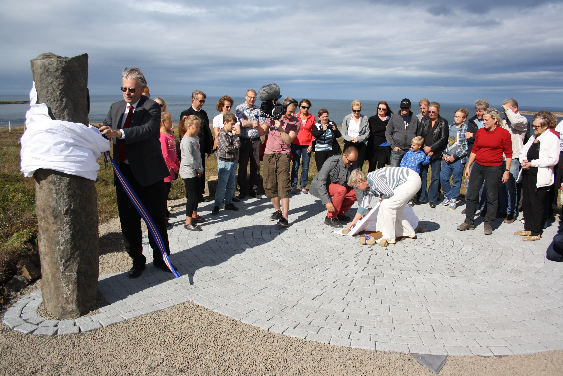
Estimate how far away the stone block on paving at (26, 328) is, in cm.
328.9
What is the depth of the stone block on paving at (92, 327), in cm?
335.0
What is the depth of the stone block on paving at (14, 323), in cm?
337.1
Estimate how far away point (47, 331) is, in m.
3.264
